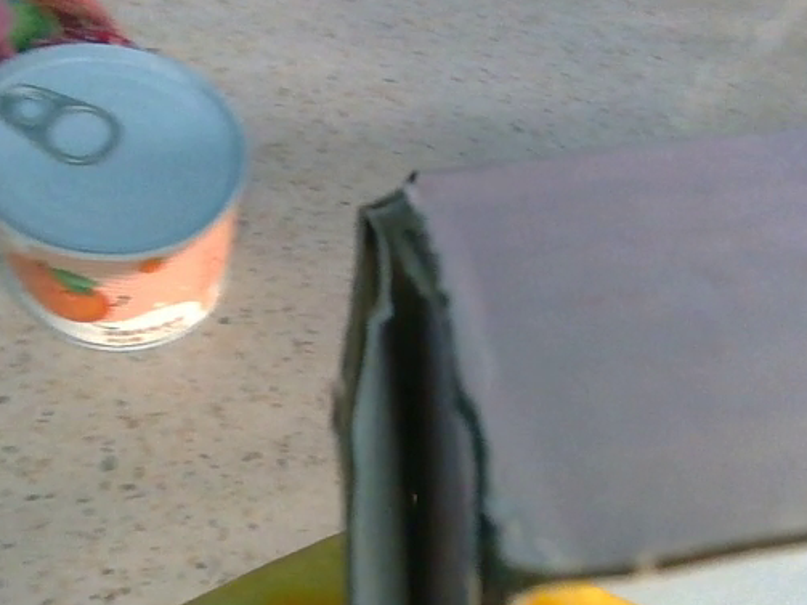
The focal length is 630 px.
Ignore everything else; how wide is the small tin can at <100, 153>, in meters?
0.073
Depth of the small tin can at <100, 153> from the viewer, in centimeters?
17.5
